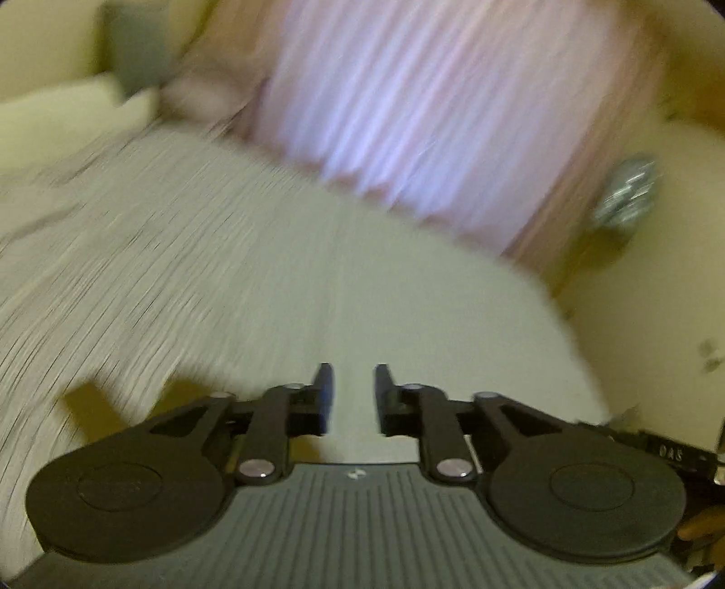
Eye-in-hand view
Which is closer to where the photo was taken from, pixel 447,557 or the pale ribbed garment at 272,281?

Pixel 447,557

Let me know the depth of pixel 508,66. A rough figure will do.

127 centimetres

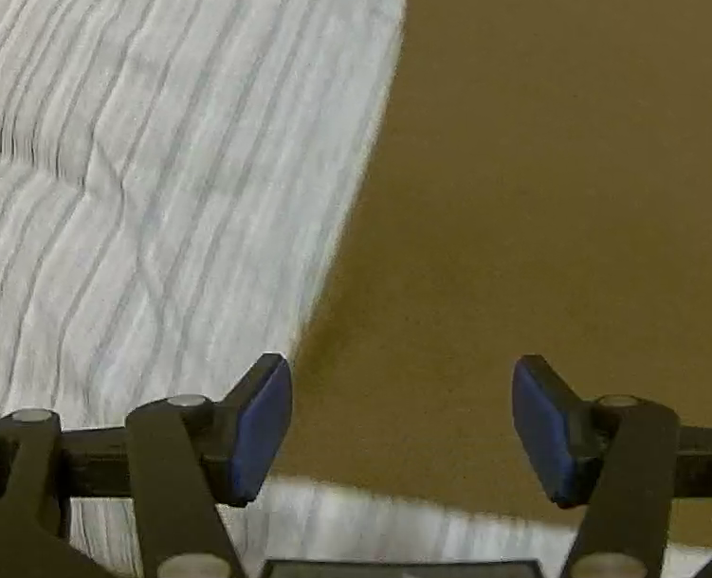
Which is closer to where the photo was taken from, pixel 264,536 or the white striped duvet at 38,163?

Pixel 264,536

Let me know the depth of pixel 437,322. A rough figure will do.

36 centimetres

